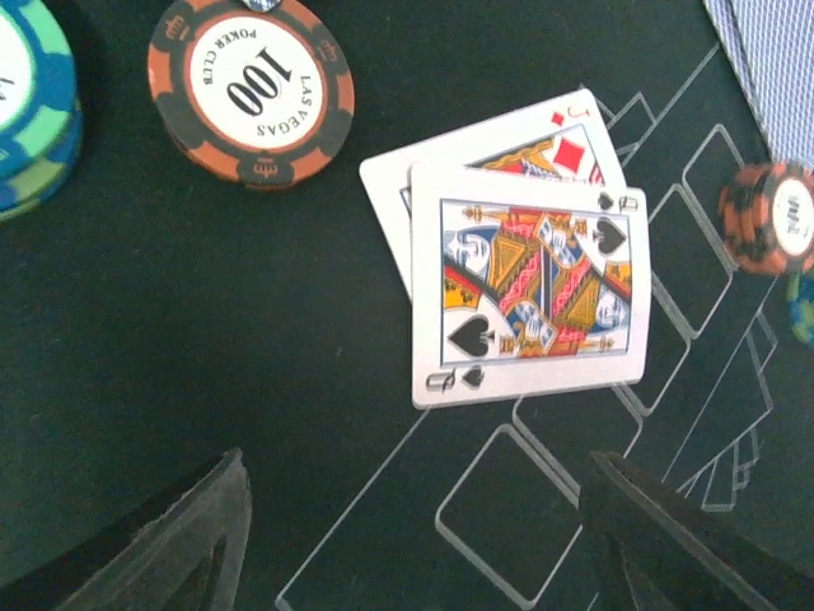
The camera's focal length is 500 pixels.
Along the tool's pointing axis, how far past the tip is the blue disc seen at (38, 70)?
2.1 centimetres.
I need to point straight at the face-up card seen at (532, 267). How much left/right, how much up/down?
3.3 centimetres right, 2.0 centimetres up.
is the blue disc seen at (38, 70) on the gripper's right side
Return a boolean.
False
I want to know how far the face-up card seen at (532, 267) is from the camera.
14.0 centimetres.
